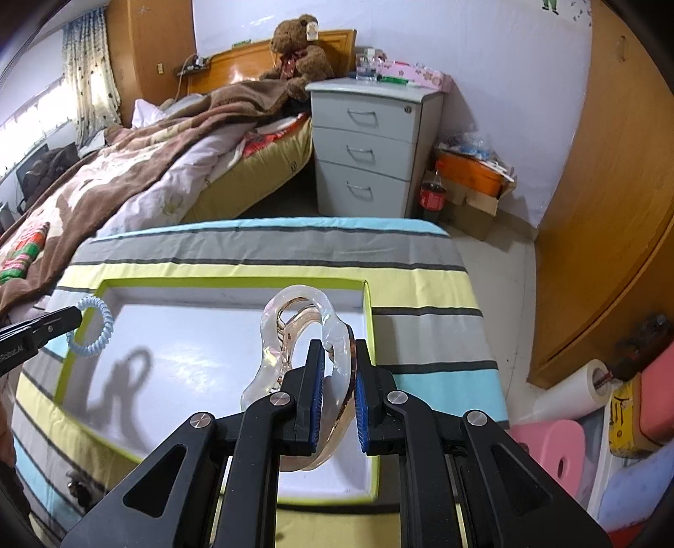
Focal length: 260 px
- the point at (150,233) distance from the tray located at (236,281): 214 mm
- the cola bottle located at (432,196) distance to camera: 885 mm
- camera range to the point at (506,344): 710 mm
